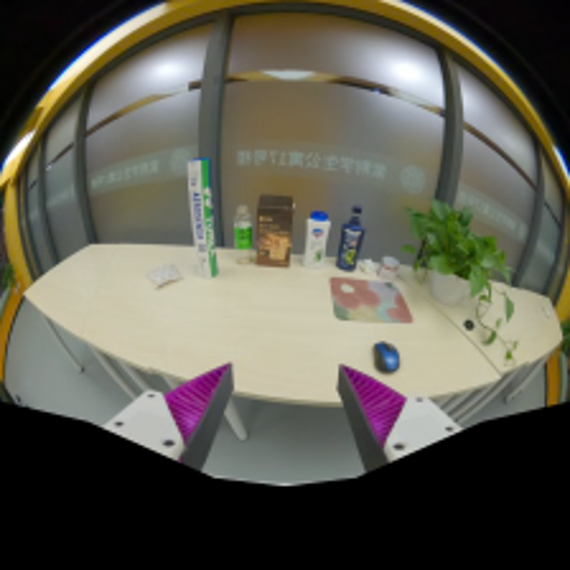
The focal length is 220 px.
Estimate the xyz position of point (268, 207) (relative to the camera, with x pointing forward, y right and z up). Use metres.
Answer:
(0.675, -0.053, 0.243)

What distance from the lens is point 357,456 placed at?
897mm

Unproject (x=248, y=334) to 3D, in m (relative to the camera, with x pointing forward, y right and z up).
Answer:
(0.541, -0.093, -0.125)

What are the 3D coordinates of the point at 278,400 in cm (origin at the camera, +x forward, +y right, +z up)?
(41.3, -1.4, -23.9)

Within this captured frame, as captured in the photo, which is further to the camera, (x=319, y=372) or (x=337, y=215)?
(x=337, y=215)

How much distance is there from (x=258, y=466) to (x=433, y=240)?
1280 millimetres

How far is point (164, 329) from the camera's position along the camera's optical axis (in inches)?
20.79

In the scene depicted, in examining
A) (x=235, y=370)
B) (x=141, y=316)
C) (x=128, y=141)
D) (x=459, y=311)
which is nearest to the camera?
(x=235, y=370)

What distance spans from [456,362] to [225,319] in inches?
26.59

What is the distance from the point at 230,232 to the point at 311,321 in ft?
1.992

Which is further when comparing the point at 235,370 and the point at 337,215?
the point at 337,215

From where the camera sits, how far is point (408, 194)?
2.564ft

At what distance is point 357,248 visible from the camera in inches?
29.41

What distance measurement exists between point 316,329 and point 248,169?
666mm

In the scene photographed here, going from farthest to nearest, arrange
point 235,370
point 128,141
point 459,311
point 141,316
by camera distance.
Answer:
point 128,141
point 459,311
point 141,316
point 235,370

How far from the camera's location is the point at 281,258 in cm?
78.0

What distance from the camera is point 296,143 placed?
0.728 metres

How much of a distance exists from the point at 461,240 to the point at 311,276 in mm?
526

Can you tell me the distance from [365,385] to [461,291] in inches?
29.63

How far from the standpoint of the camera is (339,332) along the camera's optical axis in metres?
0.561

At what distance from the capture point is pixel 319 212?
0.708 meters

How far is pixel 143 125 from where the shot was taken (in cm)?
65.6
